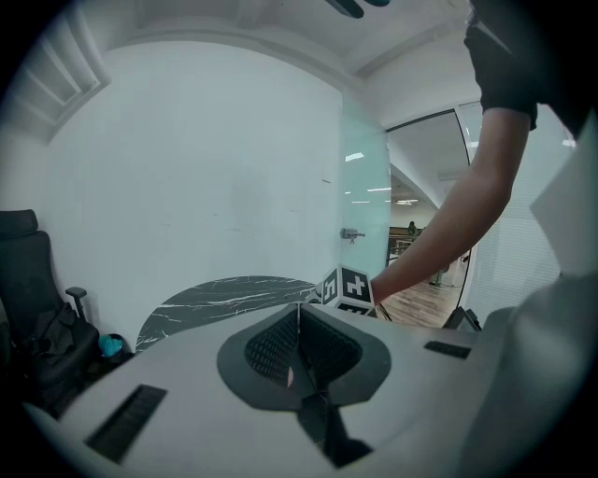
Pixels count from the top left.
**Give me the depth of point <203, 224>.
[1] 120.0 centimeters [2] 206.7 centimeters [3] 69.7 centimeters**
[3]

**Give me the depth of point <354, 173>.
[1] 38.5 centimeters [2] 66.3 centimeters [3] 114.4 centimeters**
[3]

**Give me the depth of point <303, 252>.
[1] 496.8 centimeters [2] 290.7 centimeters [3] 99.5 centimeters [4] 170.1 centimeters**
[3]

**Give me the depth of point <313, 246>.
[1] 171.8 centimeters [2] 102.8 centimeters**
[2]

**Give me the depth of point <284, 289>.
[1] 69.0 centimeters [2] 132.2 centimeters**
[1]

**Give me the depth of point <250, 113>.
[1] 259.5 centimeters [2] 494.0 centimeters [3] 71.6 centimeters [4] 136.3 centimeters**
[3]

